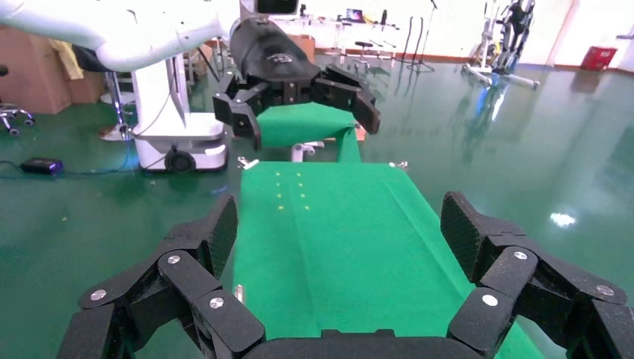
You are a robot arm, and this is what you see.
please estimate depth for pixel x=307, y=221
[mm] The distance from the camera to pixel x=307, y=221 is 869 mm.
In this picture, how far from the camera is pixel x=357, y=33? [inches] The range from the camera to pixel x=357, y=33 is 166.5 in.
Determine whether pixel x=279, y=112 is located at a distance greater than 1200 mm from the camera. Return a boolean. True
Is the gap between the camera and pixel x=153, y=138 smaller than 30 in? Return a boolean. False
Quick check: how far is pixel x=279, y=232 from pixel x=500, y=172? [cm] In the real scene, pixel x=279, y=232 and pixel x=500, y=172 are separated by 183.6 cm, point to point.
